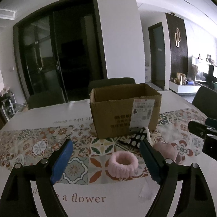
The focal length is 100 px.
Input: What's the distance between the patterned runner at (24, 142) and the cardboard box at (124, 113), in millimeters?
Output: 507 mm.
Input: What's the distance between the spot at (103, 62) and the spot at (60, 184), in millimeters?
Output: 1453 mm.
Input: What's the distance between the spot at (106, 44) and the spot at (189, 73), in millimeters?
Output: 2588 mm.
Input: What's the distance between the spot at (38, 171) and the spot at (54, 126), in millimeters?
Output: 479 mm.
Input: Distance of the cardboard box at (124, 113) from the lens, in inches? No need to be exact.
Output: 13 in.
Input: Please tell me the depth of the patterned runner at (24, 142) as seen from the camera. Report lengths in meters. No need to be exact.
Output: 0.37 m.
